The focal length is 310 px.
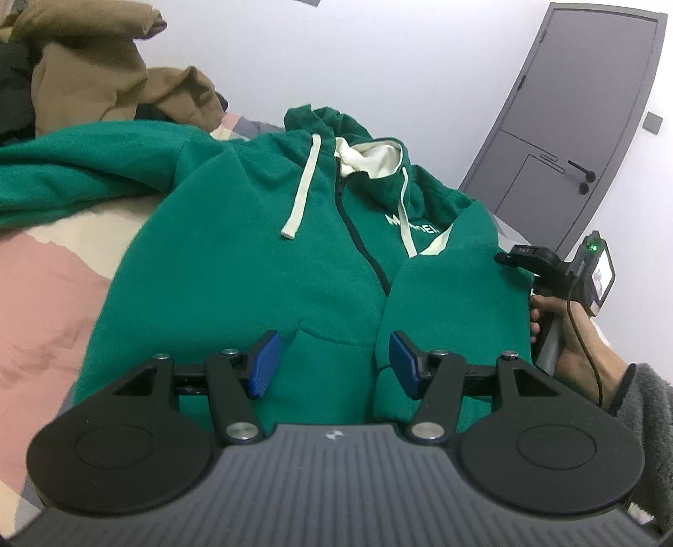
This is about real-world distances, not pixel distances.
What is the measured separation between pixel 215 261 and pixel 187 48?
161.7 centimetres

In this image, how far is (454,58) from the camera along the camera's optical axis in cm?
137.3

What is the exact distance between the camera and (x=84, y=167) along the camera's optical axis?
226mm

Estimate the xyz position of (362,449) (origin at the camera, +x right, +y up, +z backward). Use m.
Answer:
(0.005, -0.037, -0.055)

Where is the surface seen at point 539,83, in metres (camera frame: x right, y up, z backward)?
(1.179, 1.065, -1.300)

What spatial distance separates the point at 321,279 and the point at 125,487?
0.796 feet

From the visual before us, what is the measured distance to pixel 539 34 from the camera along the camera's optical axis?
1.250 m

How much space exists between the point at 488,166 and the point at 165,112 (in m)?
1.704

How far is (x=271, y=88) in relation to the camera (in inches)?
55.05

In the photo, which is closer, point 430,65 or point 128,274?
point 128,274

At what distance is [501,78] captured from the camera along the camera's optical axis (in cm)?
144.3

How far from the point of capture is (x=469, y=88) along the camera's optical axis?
4.862ft

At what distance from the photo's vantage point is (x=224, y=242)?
0.237 m

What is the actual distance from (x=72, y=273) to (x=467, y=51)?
1.933m

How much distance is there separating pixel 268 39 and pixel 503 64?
1349 mm

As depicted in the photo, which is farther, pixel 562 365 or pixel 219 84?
pixel 219 84

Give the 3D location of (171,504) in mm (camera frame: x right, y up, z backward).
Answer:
(-28, -40, -36)

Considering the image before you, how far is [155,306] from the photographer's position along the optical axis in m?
0.163

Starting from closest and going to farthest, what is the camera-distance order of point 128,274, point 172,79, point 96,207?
point 128,274 < point 96,207 < point 172,79

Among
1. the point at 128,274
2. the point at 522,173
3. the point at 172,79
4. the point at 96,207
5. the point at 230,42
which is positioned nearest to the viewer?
the point at 128,274

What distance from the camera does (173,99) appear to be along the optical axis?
1.594ft

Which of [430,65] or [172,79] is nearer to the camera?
[172,79]

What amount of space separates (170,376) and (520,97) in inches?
80.86
